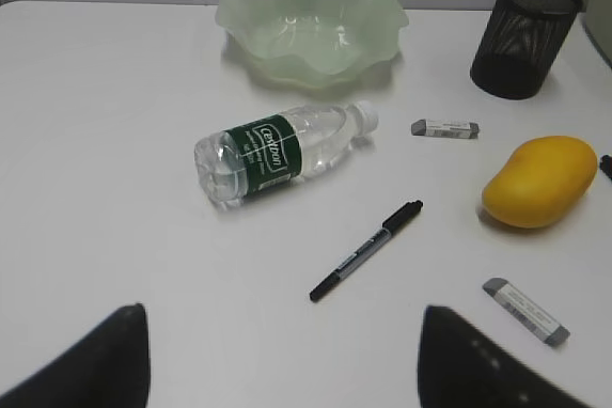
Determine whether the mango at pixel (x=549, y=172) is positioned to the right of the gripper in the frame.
yes

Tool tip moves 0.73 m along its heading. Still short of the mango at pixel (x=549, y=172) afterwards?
no

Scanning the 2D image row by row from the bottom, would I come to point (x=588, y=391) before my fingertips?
Yes.

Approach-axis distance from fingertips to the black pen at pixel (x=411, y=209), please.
Around 32 cm forward.

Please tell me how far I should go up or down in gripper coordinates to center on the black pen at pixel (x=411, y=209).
Shift 10 cm down.

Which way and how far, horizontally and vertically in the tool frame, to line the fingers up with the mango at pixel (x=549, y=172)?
You'd move 22 cm to the right and 6 cm down.

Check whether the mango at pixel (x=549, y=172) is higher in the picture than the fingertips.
Yes.

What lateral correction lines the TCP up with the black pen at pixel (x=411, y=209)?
My estimate is 12 cm to the right.

